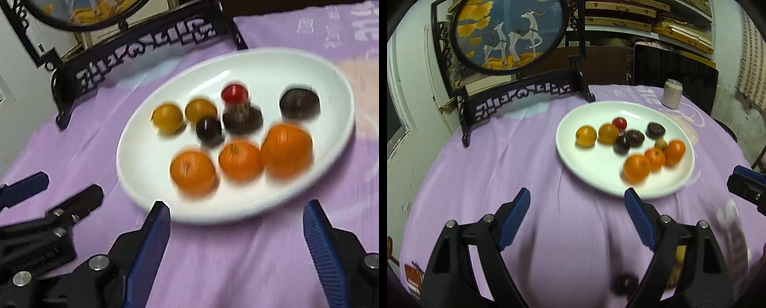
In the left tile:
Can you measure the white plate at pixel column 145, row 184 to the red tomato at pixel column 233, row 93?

13.9 cm.

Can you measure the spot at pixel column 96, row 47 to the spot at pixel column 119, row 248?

49.8 cm.

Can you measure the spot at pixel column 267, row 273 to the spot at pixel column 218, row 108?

21.2 cm.

